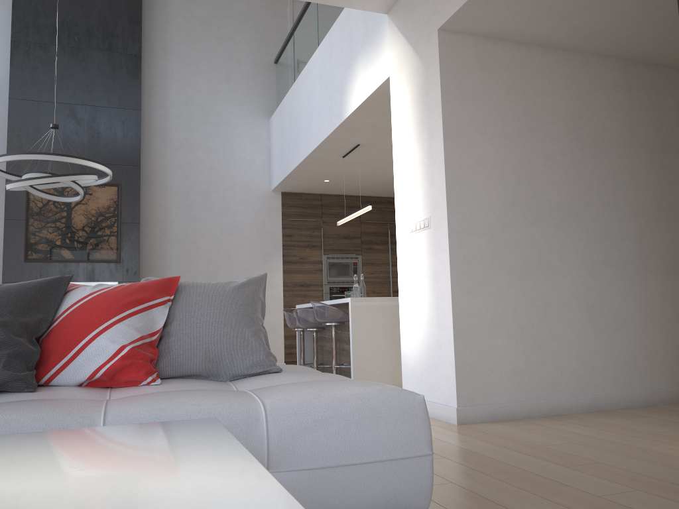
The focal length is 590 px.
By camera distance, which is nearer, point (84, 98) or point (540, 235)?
point (540, 235)

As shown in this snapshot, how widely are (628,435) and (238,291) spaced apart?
219 cm

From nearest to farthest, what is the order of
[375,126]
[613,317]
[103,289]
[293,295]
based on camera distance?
[103,289], [613,317], [375,126], [293,295]

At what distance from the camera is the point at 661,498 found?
2008 mm

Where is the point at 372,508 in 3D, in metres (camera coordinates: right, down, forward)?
(0.09, 0.72, 1.66)

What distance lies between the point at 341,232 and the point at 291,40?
2.71 meters

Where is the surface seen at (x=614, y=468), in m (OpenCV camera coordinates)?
(1.12, 0.88, 2.41)

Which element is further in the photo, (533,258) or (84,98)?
(84,98)

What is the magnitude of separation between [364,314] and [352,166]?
2425 millimetres

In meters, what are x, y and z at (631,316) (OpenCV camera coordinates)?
(2.02, 0.43, 4.07)

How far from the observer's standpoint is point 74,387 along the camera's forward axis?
1987 mm

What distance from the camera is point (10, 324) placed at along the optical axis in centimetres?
198

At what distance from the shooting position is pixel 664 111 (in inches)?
174

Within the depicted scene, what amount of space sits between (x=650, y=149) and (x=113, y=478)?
14.9ft

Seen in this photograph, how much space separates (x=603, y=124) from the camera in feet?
13.8

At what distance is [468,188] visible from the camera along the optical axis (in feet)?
12.3

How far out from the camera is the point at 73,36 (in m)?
7.35

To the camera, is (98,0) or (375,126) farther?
(98,0)

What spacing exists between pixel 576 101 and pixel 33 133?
20.0 feet

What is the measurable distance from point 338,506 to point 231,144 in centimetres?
710

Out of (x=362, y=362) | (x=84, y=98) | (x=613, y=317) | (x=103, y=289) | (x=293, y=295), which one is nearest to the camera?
(x=103, y=289)

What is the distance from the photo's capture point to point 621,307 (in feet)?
13.3

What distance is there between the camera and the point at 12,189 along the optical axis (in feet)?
17.4
